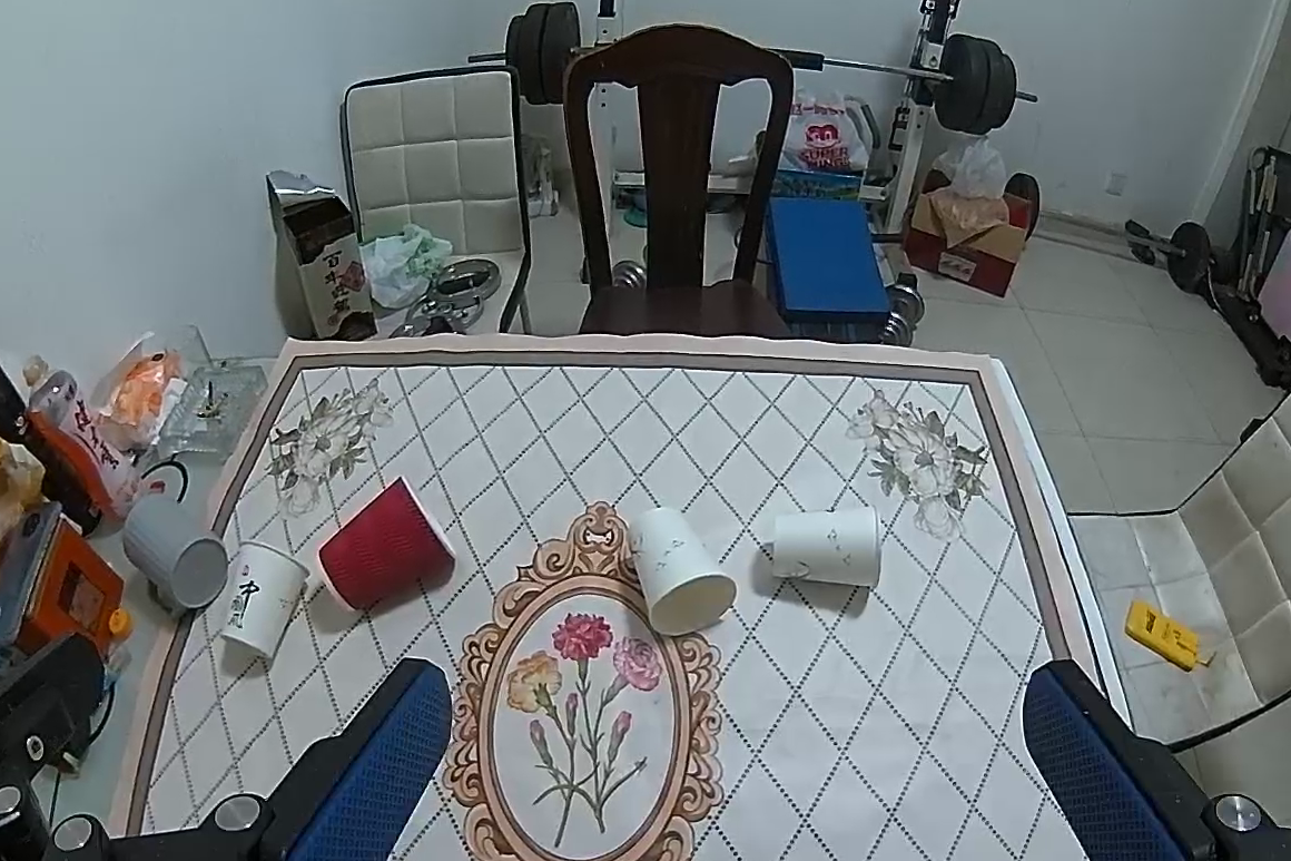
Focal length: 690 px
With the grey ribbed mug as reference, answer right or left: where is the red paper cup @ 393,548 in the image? right
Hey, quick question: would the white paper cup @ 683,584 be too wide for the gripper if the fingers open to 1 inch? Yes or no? yes
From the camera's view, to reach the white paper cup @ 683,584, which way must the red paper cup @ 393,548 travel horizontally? right
